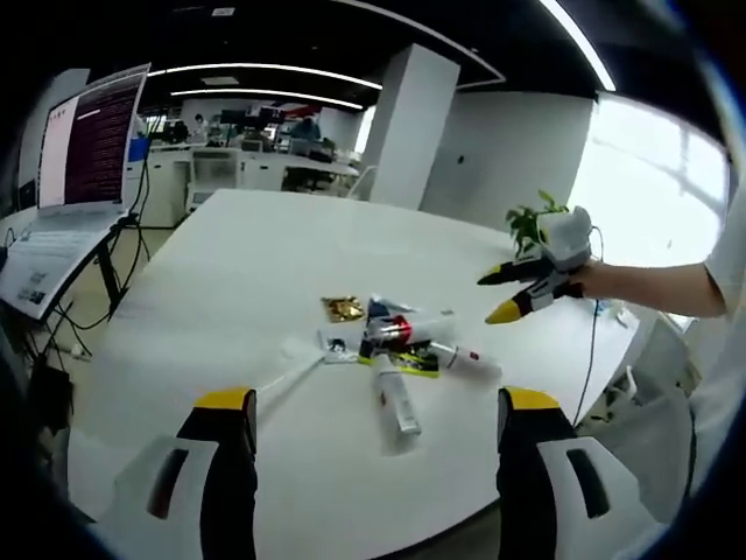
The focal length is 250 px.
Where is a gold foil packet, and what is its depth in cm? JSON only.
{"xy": [343, 309], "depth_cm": 40.4}
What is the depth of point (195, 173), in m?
1.40
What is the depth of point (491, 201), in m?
2.79
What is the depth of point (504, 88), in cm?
233.1
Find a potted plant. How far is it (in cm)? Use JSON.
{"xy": [521, 218], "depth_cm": 96.7}
